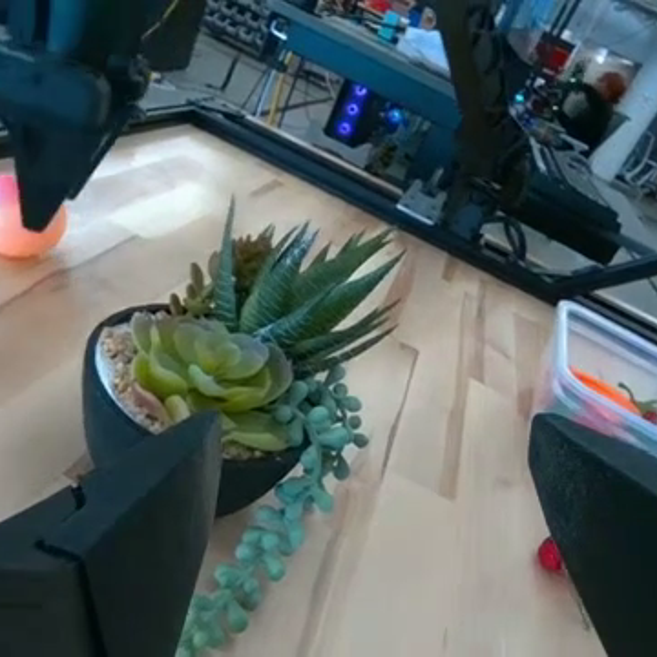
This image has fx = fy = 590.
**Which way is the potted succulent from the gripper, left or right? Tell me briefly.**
Left.

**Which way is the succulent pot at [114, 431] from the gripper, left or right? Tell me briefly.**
Left.

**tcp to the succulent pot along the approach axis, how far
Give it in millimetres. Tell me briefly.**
Close to 92 mm.

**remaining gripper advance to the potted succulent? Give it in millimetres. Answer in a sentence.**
That'd be 113 mm.

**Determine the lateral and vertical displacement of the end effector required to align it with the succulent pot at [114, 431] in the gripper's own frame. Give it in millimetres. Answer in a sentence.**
It's 87 mm left and 51 mm down in the gripper's frame.

